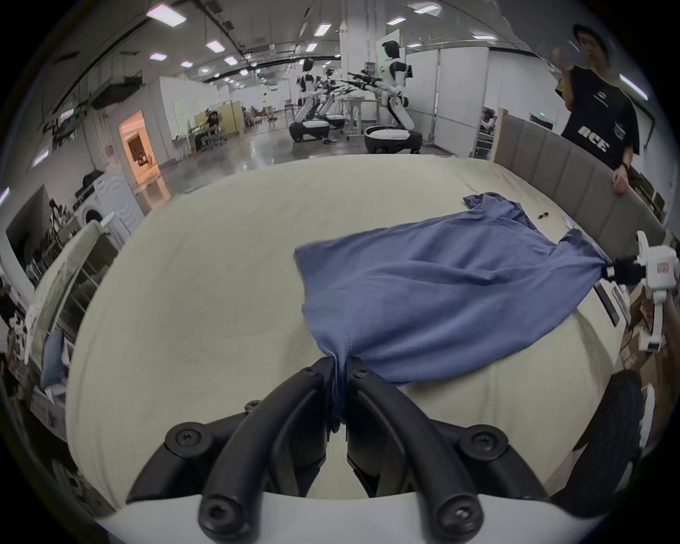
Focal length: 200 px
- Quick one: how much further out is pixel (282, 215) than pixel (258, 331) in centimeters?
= 20.4
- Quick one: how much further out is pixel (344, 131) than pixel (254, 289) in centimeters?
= 321.3
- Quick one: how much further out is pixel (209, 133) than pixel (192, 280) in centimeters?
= 389.9
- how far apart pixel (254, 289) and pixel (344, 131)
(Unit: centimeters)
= 437.5
